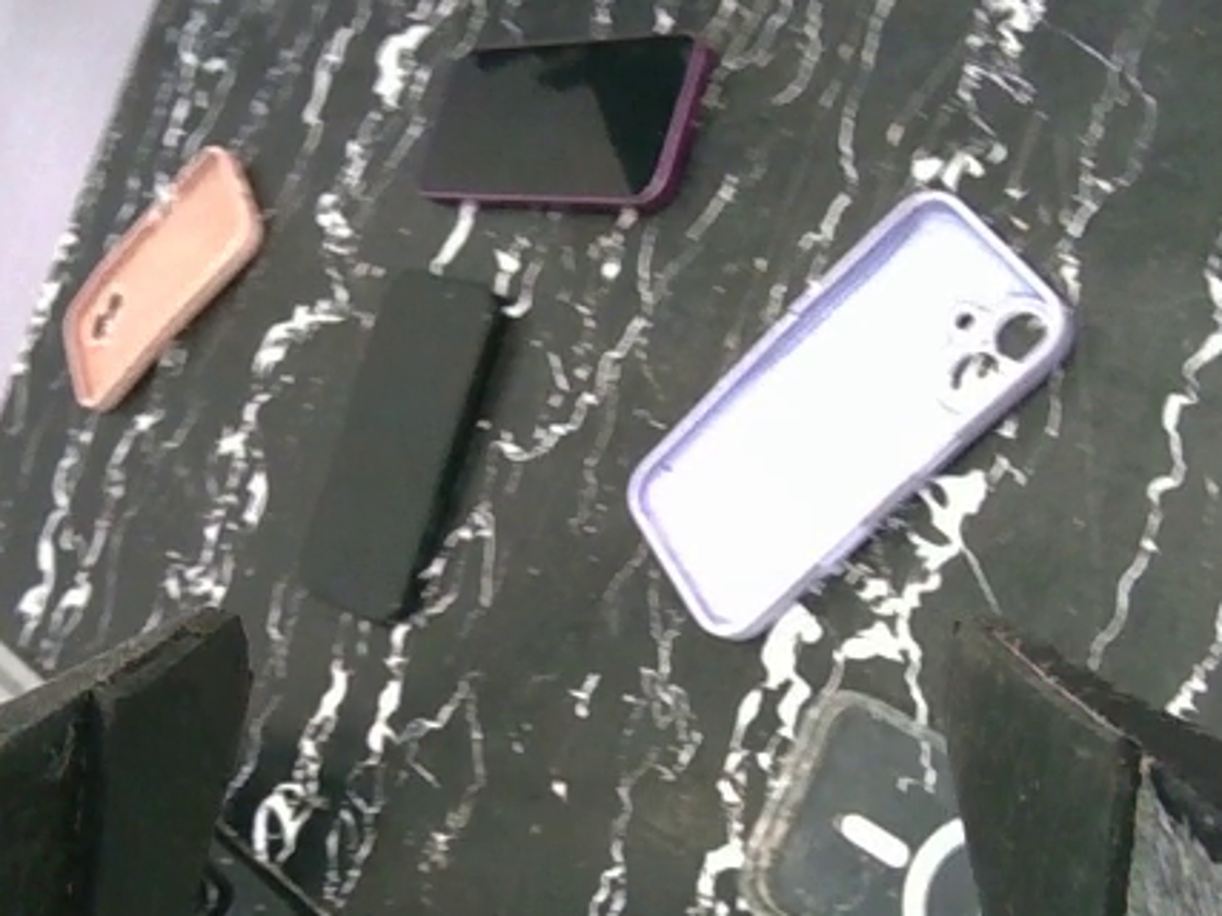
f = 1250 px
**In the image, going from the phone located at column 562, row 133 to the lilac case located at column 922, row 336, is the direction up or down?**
down

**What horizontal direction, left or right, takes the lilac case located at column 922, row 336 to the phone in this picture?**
left

